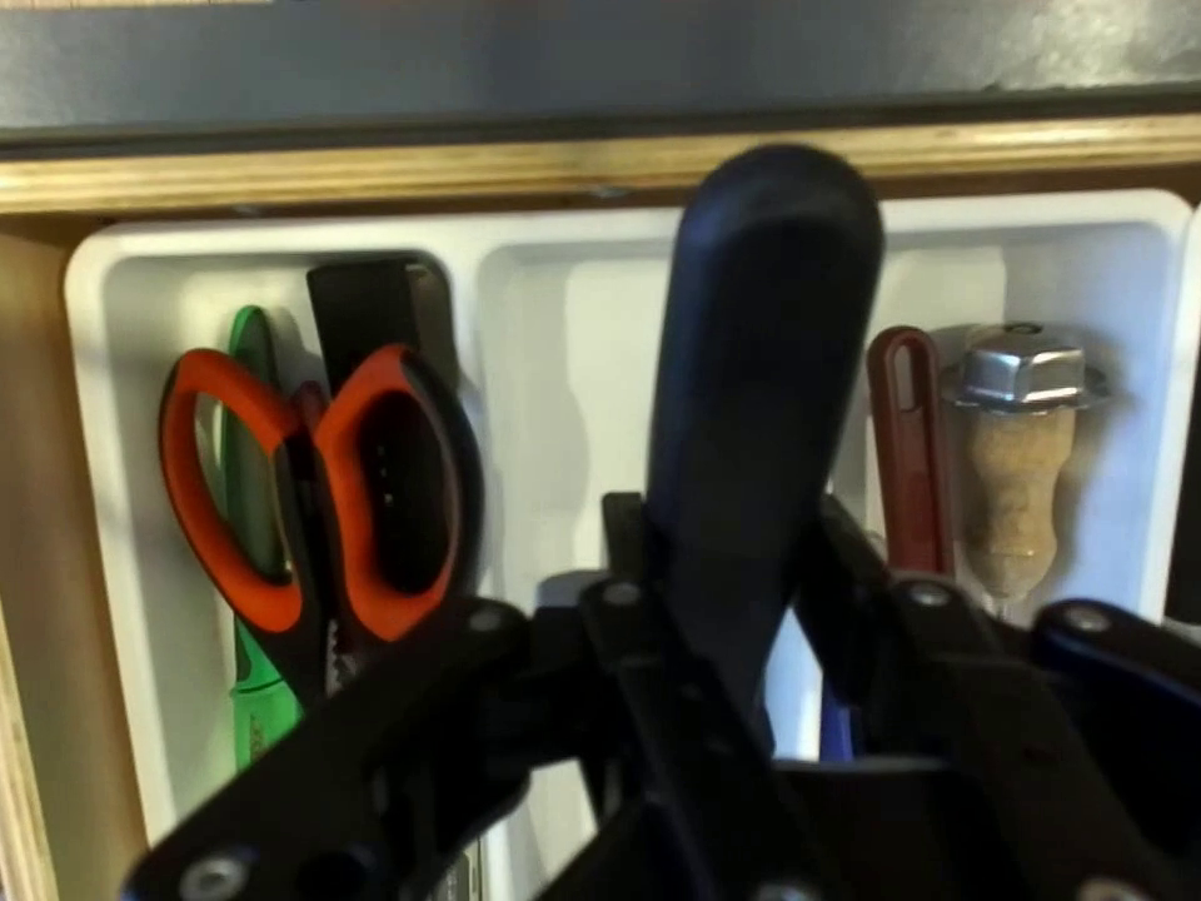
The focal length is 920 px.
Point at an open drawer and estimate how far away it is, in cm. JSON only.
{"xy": [34, 501], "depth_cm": 21.6}
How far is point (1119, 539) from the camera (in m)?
0.260
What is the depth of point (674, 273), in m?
0.126
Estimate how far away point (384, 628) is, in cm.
24.5
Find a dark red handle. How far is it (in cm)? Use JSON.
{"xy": [911, 464], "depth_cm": 26.1}
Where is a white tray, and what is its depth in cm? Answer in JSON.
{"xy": [566, 232], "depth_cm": 22.7}
